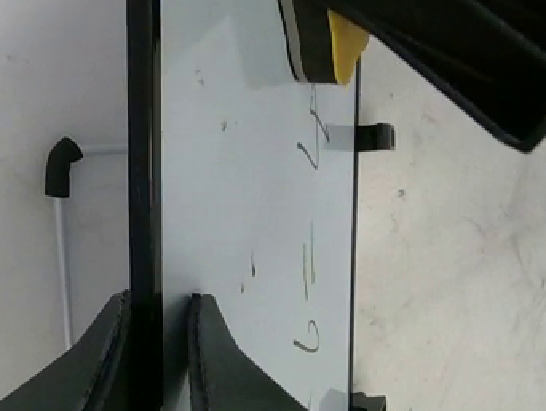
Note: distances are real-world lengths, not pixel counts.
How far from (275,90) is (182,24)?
65mm

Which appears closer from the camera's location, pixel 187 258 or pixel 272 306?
pixel 187 258

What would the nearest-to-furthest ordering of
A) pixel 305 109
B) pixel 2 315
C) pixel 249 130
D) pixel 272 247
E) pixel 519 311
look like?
pixel 249 130
pixel 272 247
pixel 305 109
pixel 2 315
pixel 519 311

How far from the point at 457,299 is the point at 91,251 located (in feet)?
0.763

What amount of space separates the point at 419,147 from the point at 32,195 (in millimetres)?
216

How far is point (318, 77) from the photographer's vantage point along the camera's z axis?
0.211m

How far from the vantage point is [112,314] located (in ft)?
0.403

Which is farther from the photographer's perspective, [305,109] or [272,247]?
[305,109]

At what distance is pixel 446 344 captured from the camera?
39.9 centimetres

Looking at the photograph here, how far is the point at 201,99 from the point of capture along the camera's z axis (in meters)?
0.154

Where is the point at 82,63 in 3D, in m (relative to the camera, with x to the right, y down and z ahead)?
(-0.082, -0.062, 0.267)

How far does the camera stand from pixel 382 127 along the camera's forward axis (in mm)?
327

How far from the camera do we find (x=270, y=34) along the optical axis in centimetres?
19.7

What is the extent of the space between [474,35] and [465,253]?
0.248 metres

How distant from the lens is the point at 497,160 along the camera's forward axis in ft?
1.325

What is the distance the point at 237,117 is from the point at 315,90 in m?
0.078

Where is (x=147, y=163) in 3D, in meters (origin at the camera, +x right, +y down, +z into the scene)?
(-0.027, -0.009, 0.131)

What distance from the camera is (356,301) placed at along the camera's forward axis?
359 millimetres

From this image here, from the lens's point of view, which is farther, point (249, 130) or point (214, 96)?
point (249, 130)

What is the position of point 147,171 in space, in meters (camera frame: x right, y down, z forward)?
(-0.027, -0.007, 0.131)

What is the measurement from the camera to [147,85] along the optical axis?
5.12 inches

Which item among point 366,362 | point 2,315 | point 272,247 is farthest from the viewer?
point 366,362

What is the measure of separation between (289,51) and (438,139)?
0.617 feet
